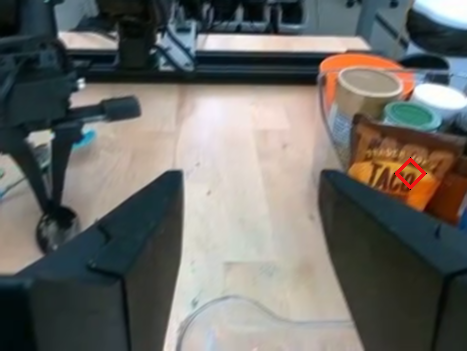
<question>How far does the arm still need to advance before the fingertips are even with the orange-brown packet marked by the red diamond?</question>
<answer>7.3 in</answer>
